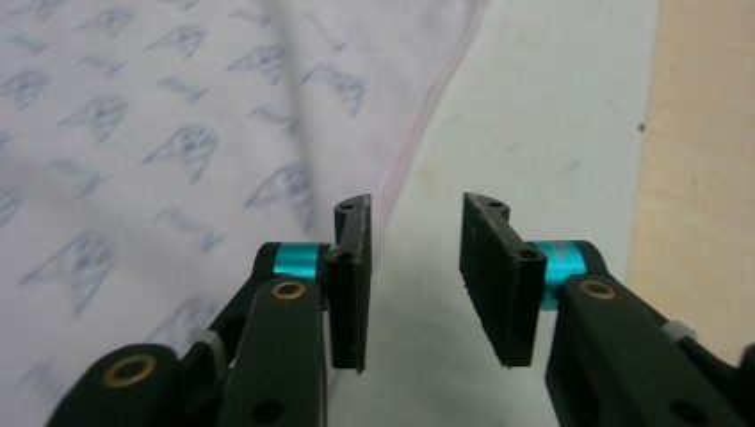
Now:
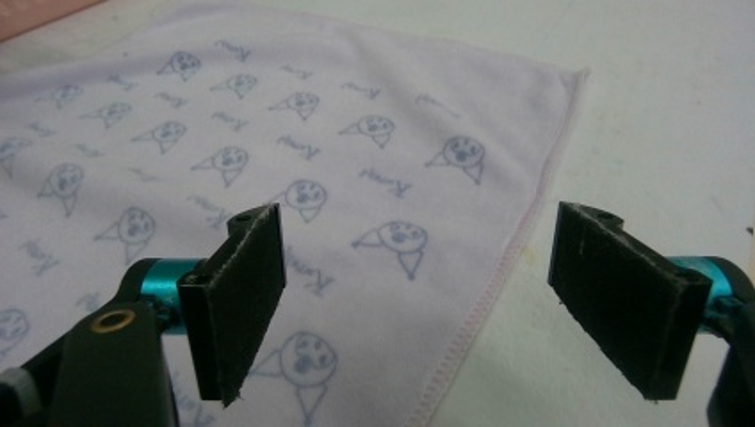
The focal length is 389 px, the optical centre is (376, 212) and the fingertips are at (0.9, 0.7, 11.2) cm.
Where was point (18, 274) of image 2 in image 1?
out of view
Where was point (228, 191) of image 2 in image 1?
[103, 148]
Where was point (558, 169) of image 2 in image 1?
[445, 93]
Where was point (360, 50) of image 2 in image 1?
out of view
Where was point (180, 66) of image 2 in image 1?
[40, 5]
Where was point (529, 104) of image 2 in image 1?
[424, 24]
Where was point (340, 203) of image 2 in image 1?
[231, 149]
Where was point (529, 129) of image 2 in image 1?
[419, 52]
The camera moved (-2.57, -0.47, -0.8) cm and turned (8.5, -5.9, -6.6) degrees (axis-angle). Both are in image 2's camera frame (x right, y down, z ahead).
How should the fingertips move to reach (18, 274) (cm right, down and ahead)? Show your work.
Match in image 1: out of view, so can't triangulate
Depth by eye ≈ 17.1 cm
Right of the camera ≈ -15.9 cm
Down from the camera ≈ 2.8 cm
Offset = (right, down, depth) − fingertips = (-15.9, 2.8, 17.1) − (0.9, 0.7, 11.2) = (-16.8, 2.1, 5.9) cm
Would the fingertips close on that exact spot? no
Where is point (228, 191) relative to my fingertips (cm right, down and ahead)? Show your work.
Match in image 1: (103, 148)
Lens distortion: small
Corrected for the turn = (103, 148) rotated by (-8.5, 5.9, 6.6) degrees = (168, 182)
Parallax in x = 168 − 228 = -60 px
Pixels from centre = 168 − 376 = -208 px
Depth = (focal length × move right − pixels from centre × move ahead) / parallax = (389 × (-2.57) − (-208) × (-0.8)) / (-60) = (-999.73 − 166.4) / (-60) = -1166.13 / (-60) = 19.4 cm
Right of the camera = (x − centre x) × depth / focal length = (228 − 376) × 19.4 / 389 = -7.4 cm
Down from the camera = (y − centre y) × depth / focal length = (191 − 212) × 19.4 / 389 = -1.0 cm
Offset = (right, down, depth) − fingertips = (-7.4, -1.0, 19.4) − (0.9, 0.7, 11.2) = (-8.3, -1.7, 8.2) cm
Would the fingertips close on that exact spot? no
